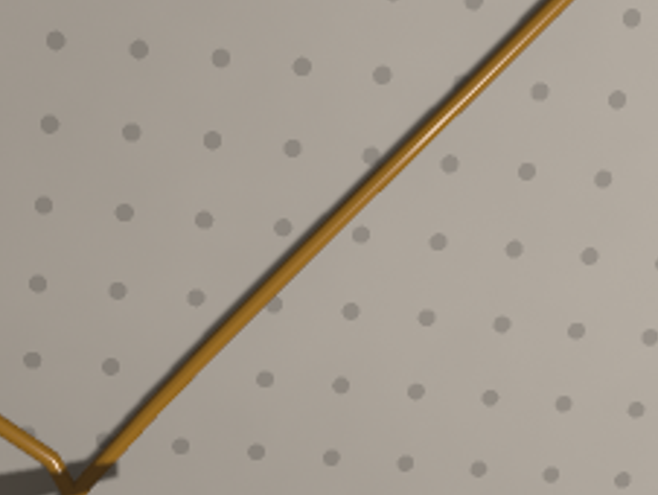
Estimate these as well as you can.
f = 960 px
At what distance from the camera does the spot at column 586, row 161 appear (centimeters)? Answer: 25.6
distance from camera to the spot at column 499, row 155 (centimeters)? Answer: 25.2
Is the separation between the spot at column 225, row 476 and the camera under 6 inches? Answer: No.
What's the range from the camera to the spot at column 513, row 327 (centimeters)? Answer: 26.1
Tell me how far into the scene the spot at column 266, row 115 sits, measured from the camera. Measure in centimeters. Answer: 23.9
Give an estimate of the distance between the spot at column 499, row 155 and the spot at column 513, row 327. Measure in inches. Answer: 1.8
